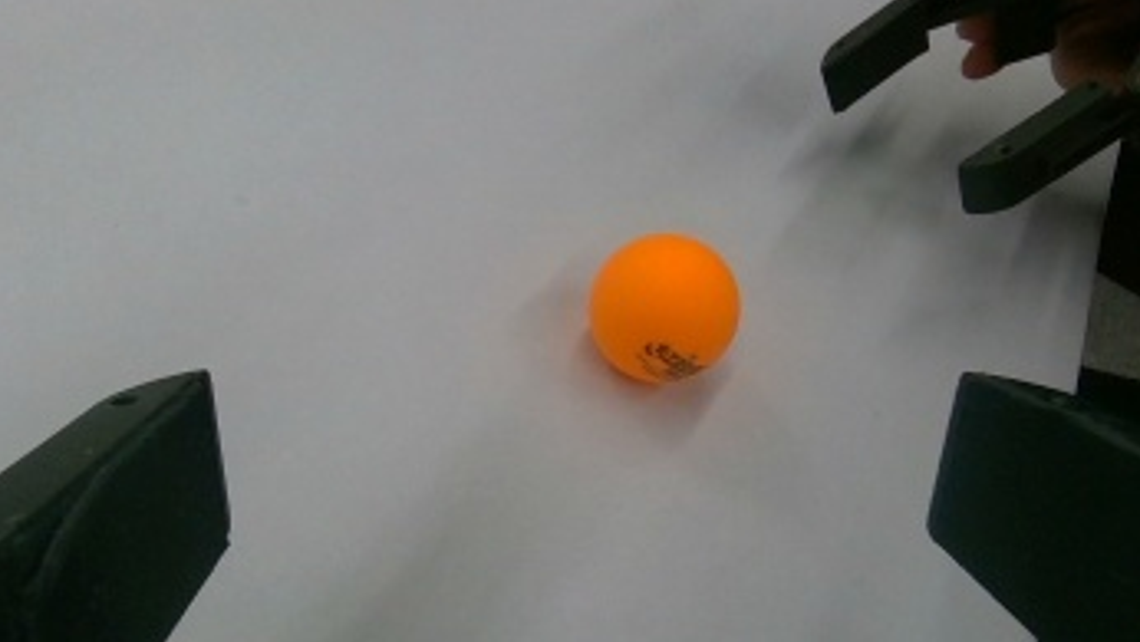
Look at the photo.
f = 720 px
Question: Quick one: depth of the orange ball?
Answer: about 179mm

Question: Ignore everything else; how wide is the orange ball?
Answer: about 38mm

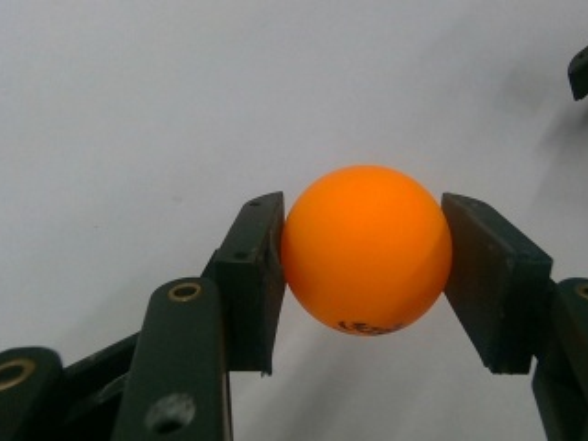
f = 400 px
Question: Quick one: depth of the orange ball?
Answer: about 82mm

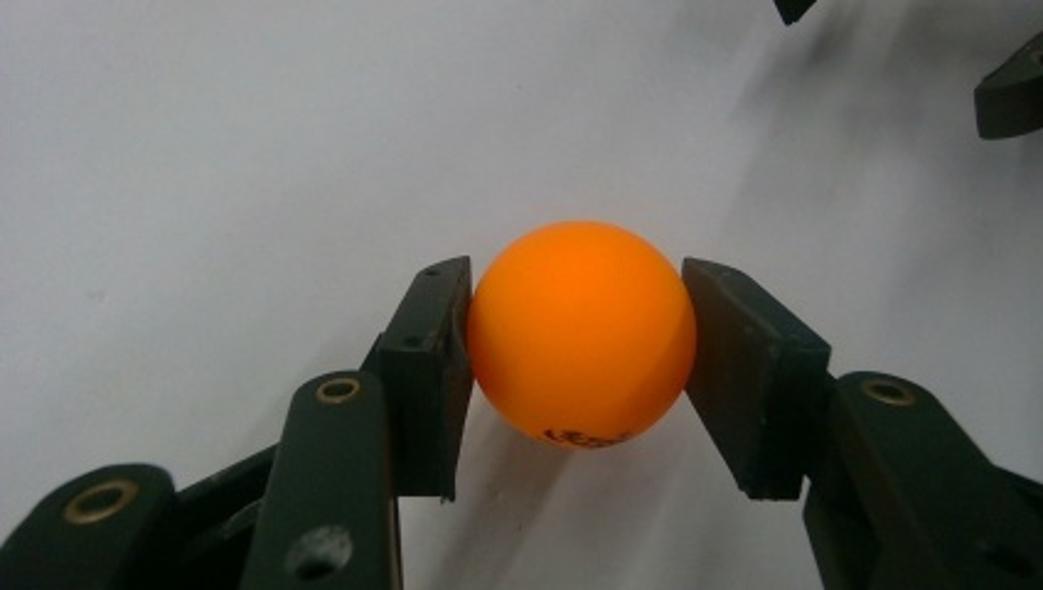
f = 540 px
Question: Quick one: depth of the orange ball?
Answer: about 79mm

